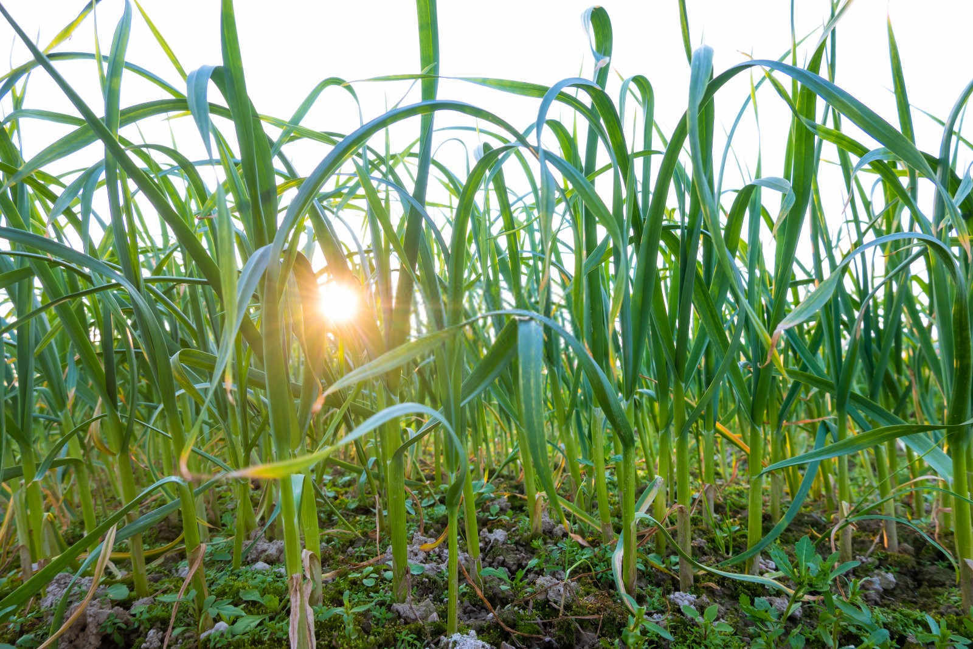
From the lens, the green stalk at [395, 508] is about 53 cm away.
The depth gap between point [256, 157] and the farther point [675, 378] is 17 cm.
The camera depth at point [637, 505] is 57 cm.
distance from the green stalk at [395, 508] to point [637, 505] is roughly 21 cm
The camera depth at point [356, 287] is 51 cm.
